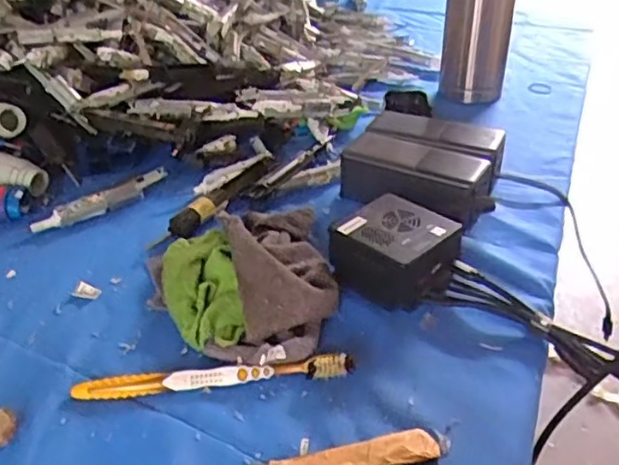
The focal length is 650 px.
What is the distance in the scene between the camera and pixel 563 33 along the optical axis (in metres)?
0.96

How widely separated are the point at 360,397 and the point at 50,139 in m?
0.43

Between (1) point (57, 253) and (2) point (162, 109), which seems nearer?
(1) point (57, 253)

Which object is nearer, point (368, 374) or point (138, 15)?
point (368, 374)

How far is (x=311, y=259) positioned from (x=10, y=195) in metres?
0.30

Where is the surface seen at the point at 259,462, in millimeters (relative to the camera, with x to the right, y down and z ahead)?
(-29, 136, 383)

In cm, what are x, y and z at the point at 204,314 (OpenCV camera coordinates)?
(-7.6, 5.9, 46.4)

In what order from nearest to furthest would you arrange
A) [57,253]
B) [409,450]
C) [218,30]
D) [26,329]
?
1. [409,450]
2. [26,329]
3. [57,253]
4. [218,30]

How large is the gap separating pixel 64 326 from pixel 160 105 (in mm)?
273

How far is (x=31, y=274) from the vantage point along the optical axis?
1.769ft

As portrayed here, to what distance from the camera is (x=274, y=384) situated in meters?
0.43

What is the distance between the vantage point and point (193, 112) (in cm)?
66.9

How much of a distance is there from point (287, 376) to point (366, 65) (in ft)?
1.79

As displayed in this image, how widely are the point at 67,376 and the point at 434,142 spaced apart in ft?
1.23

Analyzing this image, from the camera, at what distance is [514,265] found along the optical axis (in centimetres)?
52.9

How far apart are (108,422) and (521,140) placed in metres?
0.52

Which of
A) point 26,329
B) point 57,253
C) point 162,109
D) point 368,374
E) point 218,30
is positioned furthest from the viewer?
point 218,30

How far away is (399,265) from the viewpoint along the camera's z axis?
0.47 meters

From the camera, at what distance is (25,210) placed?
0.60 metres

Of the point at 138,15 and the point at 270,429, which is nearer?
the point at 270,429

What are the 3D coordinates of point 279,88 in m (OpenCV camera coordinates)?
(-0.033, -0.159, 0.717)

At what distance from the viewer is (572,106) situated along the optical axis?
2.538 ft

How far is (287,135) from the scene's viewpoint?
72.6 cm
